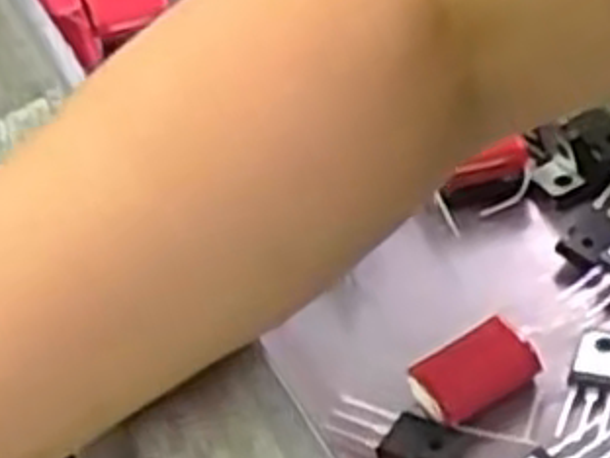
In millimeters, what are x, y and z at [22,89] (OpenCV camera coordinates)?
(-90, -44, 406)

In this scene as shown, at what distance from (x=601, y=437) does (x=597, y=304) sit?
50 millimetres

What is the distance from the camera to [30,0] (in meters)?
0.456

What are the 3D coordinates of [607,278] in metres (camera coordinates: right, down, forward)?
(0.089, 0.015, 0.368)

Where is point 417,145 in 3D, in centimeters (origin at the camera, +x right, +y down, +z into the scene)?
(2.6, -1.9, 29.2)

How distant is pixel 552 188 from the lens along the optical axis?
408mm

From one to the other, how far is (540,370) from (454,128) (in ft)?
0.300

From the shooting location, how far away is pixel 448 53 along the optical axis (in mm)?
284

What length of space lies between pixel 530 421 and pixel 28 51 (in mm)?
207

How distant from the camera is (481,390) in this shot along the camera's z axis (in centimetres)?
34.6

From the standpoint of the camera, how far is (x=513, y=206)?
1.337 ft

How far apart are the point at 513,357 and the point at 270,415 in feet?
0.312

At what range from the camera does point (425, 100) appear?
28.7 centimetres

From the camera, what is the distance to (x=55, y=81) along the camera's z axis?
1.328ft

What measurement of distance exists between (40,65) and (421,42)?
173 millimetres

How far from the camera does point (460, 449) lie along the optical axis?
1.098 feet

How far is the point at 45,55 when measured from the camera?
42.1 centimetres

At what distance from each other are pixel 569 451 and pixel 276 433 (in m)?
0.092
